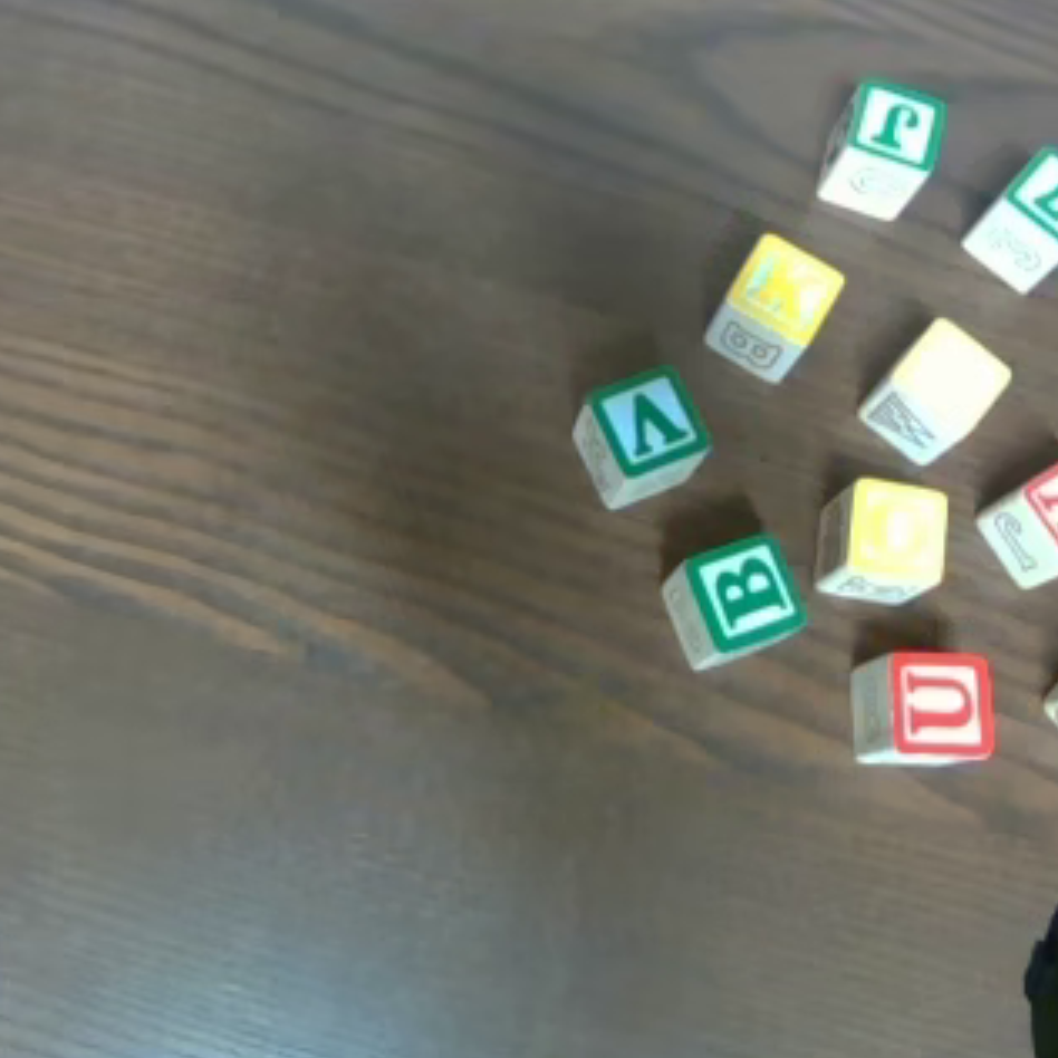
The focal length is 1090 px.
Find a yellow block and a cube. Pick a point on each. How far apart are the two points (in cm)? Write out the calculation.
Yellow block: pixel (785, 289), depth ≈ 34.6 cm
Cube: pixel (1039, 222), depth ≈ 36.2 cm
Offset across the image ≈ 9.4 cm
Depth offset = 36.2 - 34.6 = 1.6 cm
Total distance = √(offset across the image² + depth offset²) = √(9.4² + 1.6²) = 9.5 cm
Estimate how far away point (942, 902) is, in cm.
33.4
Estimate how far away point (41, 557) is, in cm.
33.7
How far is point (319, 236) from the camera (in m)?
0.372
